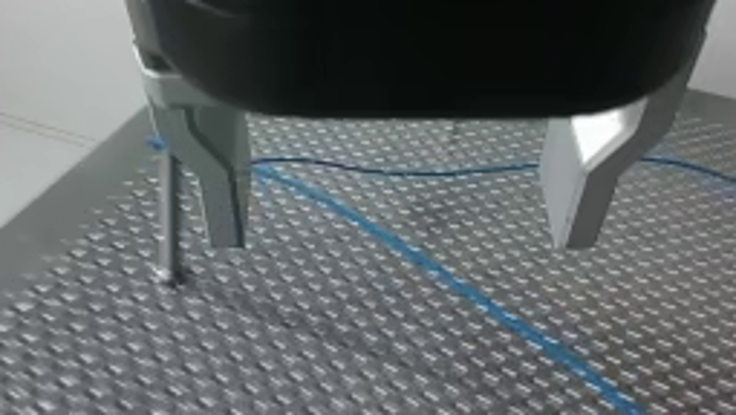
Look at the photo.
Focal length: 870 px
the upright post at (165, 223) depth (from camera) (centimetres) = 55.8
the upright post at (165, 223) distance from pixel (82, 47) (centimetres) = 126.7
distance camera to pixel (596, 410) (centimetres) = 54.1
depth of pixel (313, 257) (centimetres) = 62.3
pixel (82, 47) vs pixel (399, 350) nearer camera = pixel (399, 350)
